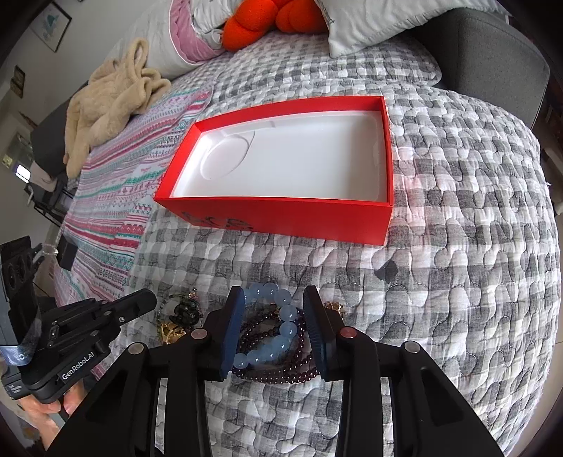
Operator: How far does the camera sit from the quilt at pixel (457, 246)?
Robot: Approximately 11.4 centimetres.
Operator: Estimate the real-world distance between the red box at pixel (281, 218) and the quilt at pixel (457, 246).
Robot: Approximately 13.0 centimetres.
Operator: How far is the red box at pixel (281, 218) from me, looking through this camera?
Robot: Approximately 13.7 centimetres.
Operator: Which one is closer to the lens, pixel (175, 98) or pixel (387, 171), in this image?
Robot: Pixel (387, 171).
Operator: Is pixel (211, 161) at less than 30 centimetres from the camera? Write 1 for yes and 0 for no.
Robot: 1
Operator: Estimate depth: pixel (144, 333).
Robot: Approximately 18.3 centimetres.
